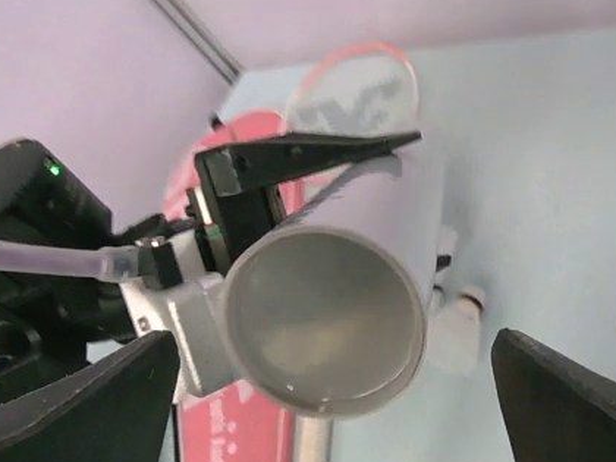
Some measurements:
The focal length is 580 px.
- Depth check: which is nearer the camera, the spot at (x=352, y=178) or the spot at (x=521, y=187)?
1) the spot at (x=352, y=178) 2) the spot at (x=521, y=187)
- 1)
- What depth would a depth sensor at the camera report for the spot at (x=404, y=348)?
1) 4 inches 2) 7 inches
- 2)
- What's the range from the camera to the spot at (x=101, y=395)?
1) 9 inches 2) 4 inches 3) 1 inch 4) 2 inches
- 2)
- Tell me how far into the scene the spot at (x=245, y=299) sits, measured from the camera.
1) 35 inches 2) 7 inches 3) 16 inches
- 2)
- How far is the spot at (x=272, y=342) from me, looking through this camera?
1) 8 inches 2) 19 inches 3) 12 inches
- 1)
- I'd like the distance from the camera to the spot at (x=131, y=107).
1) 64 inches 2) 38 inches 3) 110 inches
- 2)
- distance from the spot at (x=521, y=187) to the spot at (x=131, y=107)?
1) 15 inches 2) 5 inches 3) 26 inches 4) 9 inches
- 3)
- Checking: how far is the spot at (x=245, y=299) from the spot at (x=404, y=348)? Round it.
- 2 inches
